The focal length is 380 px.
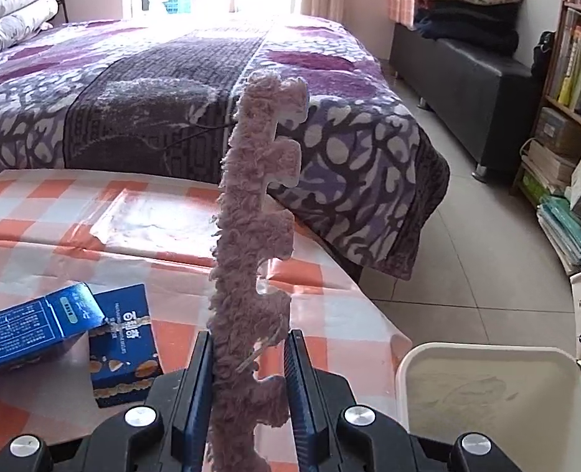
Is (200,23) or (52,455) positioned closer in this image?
(52,455)

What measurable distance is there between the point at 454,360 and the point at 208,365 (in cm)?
28.5

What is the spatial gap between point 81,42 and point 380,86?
1.012 meters

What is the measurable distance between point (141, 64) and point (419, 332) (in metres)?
0.726

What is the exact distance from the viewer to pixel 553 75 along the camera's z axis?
881 mm

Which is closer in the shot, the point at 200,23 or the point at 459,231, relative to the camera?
the point at 459,231

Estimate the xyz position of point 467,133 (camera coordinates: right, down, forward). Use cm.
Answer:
(63.4, -36.3, 122.6)

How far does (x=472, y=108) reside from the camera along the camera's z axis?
3.823 ft

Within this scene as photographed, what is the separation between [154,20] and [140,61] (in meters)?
1.013

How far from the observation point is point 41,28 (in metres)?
1.507

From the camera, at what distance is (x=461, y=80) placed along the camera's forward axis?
1.230 meters

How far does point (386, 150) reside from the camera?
507mm

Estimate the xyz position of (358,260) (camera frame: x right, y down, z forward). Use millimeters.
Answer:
(93, 33, 518)

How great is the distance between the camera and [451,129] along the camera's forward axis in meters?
1.376

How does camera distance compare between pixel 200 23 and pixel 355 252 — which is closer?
pixel 355 252

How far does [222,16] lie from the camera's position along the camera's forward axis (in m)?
1.489

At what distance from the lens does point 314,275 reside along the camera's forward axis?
0.388m

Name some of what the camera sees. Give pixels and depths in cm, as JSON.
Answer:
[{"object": "purple bed", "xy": [134, 111], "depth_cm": 50.6}, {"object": "bin", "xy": [495, 391], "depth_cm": 34.7}, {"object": "pink fuzzy foam strip", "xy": [254, 237], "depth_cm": 12.5}]
